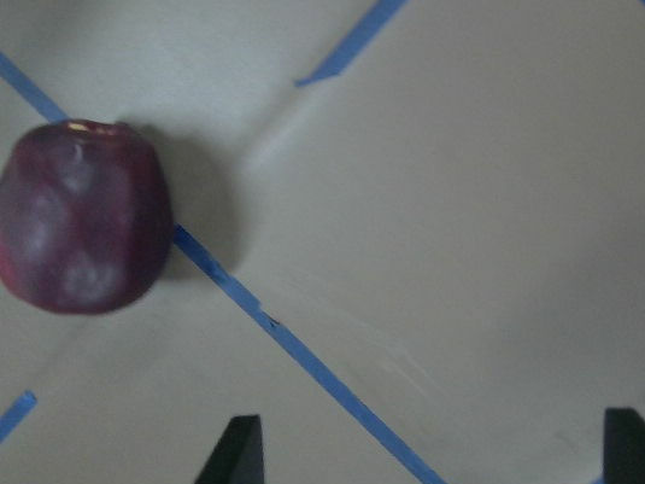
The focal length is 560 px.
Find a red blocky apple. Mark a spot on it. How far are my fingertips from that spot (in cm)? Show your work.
Where the fingertips would meet: pixel (429, 424), depth ≈ 16.0 cm
Red blocky apple: pixel (87, 222), depth ≈ 23.0 cm
Ahead = object depth - fingertip depth = 23.0 - 16.0 = 7.0 cm
Right of the fingertips ≈ -13.5 cm
Down from the fingertips ≈ -5.7 cm
Distance = sqrt(ahead^2 + right^2 + down^2) = sqrt(7.0^2 + (-13.5)^2 + (-5.7)^2) = 16.2 cm
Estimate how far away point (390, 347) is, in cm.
28.8
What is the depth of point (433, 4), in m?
0.253
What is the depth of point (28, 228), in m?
0.228
